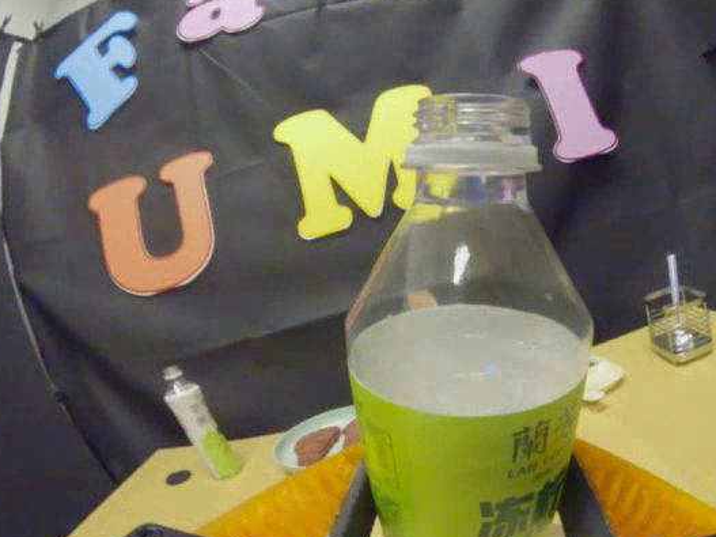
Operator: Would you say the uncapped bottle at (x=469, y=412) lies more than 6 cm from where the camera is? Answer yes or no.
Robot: Yes
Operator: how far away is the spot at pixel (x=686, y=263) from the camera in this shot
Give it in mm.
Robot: Roughly 751 mm
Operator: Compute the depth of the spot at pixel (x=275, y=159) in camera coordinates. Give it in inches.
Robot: Roughly 32.8 in
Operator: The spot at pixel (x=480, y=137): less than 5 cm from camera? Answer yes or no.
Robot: No
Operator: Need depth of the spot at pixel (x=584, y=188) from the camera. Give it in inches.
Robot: Roughly 30.5 in
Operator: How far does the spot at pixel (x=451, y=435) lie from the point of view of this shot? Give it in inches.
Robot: Roughly 3.4 in
